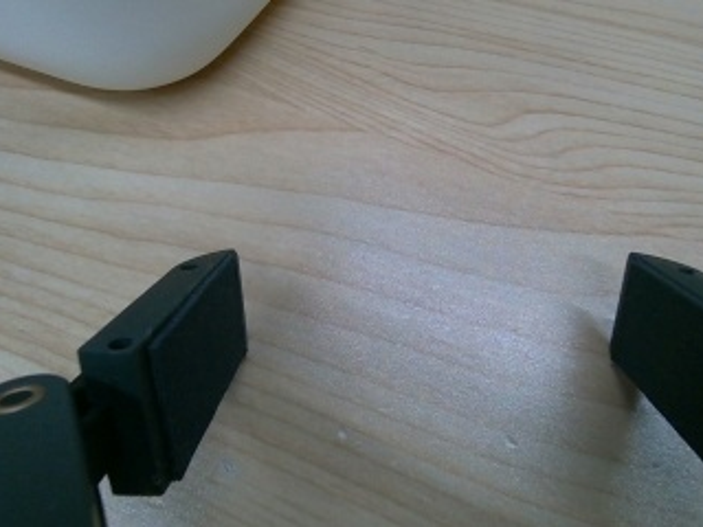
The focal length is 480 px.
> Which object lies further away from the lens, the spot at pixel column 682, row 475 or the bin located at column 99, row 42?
The bin located at column 99, row 42.
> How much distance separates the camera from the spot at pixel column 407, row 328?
~4.3 inches.
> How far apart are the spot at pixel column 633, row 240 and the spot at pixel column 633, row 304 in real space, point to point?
~1.6 inches.
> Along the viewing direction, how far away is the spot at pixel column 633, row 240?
~4.5 inches.
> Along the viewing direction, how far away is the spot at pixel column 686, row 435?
~2.8 inches.
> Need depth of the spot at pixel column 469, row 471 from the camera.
~3.8 inches.
